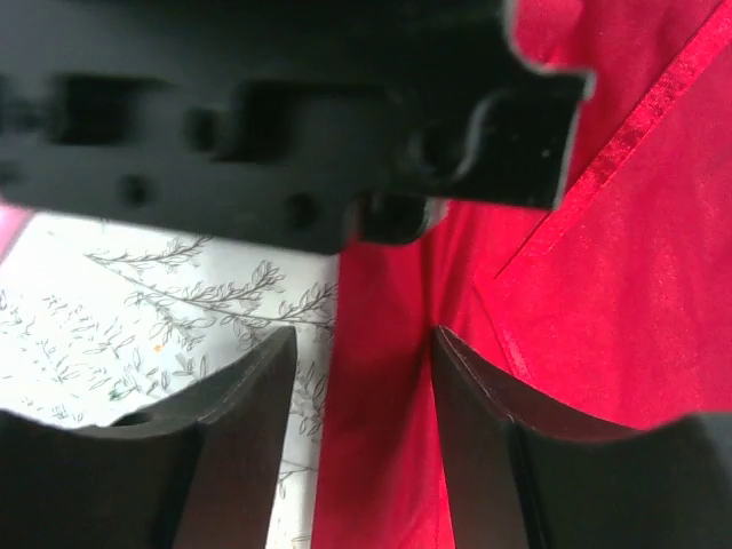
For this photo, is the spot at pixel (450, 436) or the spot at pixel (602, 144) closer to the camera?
spot at pixel (450, 436)

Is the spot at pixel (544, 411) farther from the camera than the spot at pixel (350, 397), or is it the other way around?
spot at pixel (350, 397)

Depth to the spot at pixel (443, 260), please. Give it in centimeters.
15.5

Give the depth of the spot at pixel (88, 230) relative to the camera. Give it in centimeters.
13.2

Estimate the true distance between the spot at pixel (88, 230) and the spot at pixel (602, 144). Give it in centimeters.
17.2

